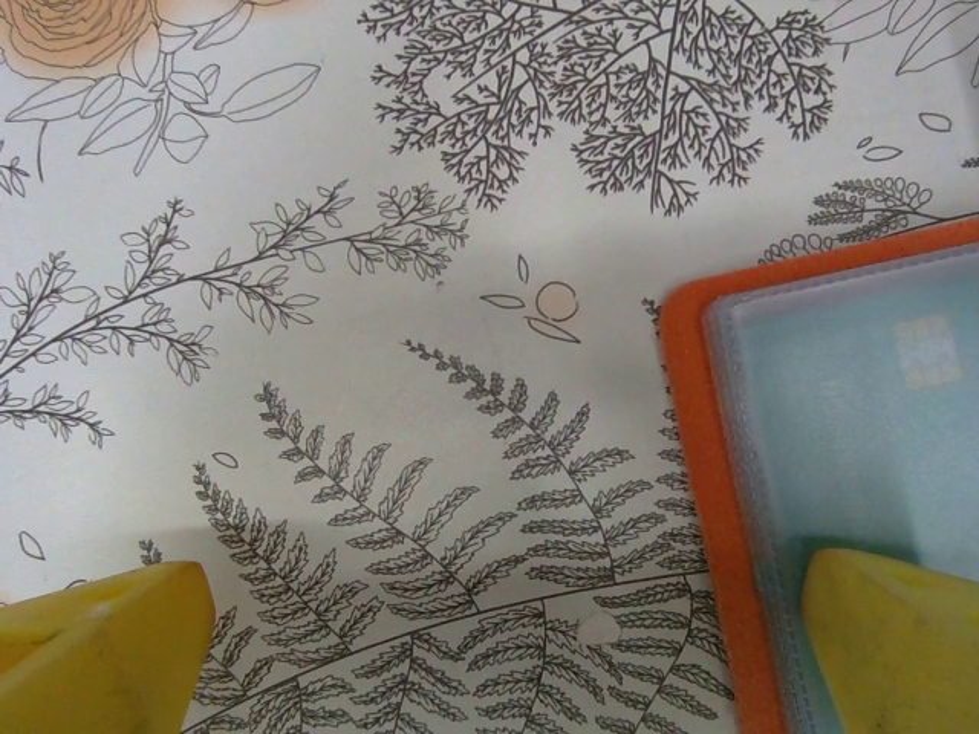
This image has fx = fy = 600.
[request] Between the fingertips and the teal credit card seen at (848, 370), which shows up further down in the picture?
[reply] the fingertips
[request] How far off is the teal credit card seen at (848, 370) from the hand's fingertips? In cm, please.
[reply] 6.5cm
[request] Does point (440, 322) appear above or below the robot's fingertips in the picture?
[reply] above
